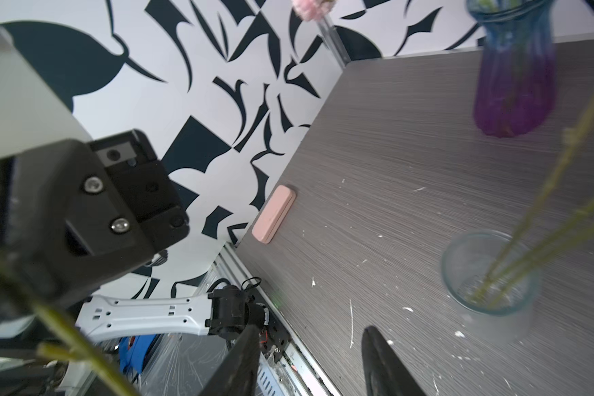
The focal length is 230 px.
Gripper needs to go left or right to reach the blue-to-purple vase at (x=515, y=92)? Confirmed: right.
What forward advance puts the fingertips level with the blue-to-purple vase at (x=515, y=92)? Estimated 28.4 cm.
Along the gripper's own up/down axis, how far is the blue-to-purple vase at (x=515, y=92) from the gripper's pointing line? Go 7.7 cm up.
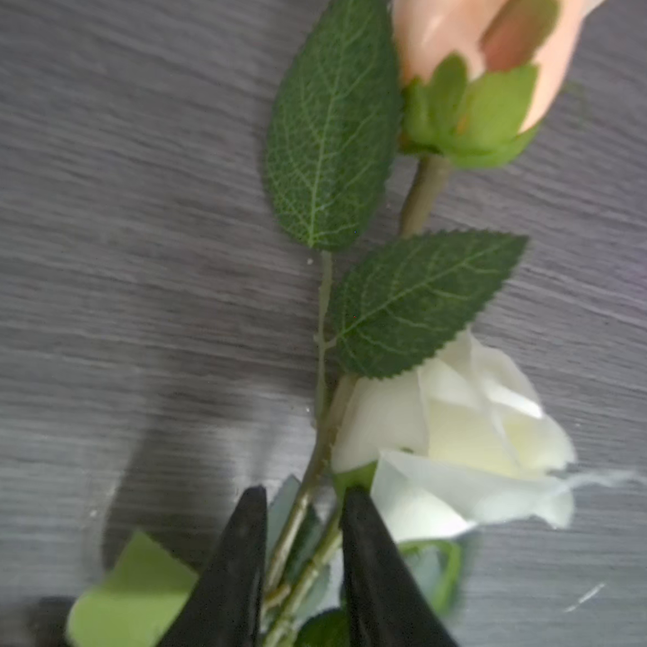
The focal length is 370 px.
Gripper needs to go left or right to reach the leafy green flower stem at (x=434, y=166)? Confirmed: right.
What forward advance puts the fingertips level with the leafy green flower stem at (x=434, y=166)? Estimated 3.5 cm.
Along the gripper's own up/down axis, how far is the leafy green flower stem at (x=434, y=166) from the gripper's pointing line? Go 7.4 cm up.
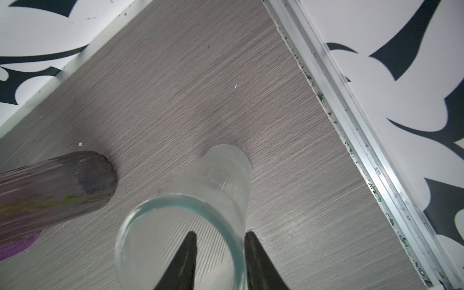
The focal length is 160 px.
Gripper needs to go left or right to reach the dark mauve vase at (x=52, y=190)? Confirmed: left.
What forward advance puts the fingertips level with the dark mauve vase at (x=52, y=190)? Estimated 10.4 cm.
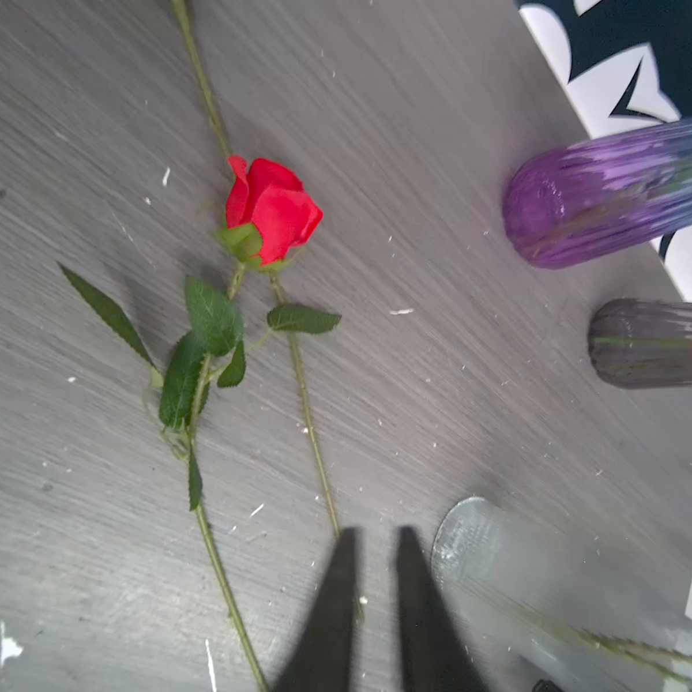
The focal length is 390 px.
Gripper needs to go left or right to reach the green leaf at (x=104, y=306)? Confirmed: left.
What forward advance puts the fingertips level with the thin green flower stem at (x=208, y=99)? Estimated 22.0 cm.
